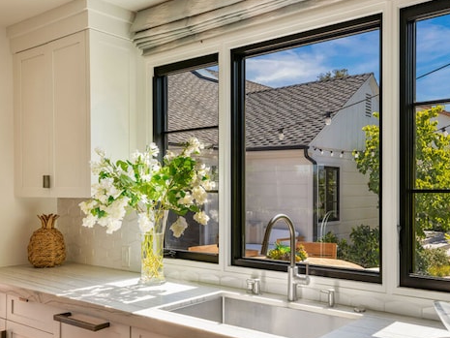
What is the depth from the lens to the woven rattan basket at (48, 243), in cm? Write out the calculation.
Edges: (46, 214), (46, 267)
Physical size across the view ≈ 33.2 cm
Size in the image = 267 − 214 = 53 px
Focal length ≈ 480 px
Depth = focal length × physical size / size in the image = 480 × 33.2 / 53 = 300.7 cm
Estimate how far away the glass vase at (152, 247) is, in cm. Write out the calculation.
Edges: (155, 210), (152, 285)
Physical size across the view ≈ 38.7 cm
Size in the image = √((155 − 152)² + (285 − 210)²) = 75 px
Depth = focal length × physical size / size in the image = 480 × 38.7 / 75 = 247.7 cm
